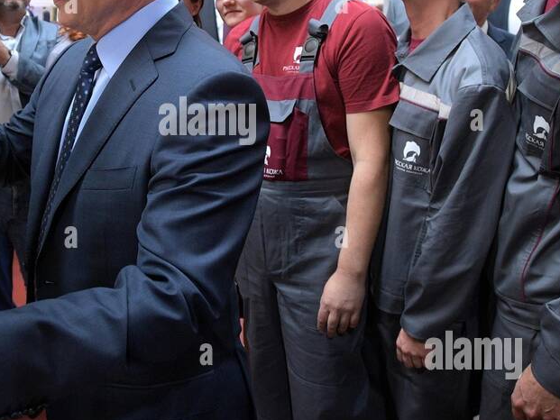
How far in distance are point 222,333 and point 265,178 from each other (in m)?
0.83

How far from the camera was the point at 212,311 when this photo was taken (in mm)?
913

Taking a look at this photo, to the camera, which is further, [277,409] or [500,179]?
[277,409]

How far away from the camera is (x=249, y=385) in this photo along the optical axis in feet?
4.16

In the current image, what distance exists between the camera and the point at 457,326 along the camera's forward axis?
1.74 meters

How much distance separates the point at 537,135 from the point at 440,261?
1.22 ft

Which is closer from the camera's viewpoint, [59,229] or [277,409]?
[59,229]

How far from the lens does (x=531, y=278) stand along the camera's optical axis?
4.92ft

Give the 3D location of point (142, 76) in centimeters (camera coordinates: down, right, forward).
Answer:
(-22, -23, 106)

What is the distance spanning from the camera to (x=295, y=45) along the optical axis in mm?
1928

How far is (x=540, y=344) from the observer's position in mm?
1420

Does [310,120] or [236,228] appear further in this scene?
[310,120]

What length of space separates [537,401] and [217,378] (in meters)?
0.69

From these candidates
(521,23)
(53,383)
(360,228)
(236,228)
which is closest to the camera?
(53,383)

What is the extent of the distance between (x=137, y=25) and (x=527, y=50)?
858 mm

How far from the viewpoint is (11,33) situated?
92.1 inches

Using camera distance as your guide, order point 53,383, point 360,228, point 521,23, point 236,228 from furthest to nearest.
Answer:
point 360,228 > point 521,23 > point 236,228 > point 53,383

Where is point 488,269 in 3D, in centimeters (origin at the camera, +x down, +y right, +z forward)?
(14, 51, 172)

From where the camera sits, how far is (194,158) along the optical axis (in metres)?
0.95

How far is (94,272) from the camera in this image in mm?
1045

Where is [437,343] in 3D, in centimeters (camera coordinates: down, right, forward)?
(33, 39, 174)

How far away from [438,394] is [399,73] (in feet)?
2.87

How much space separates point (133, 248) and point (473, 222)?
2.91 feet
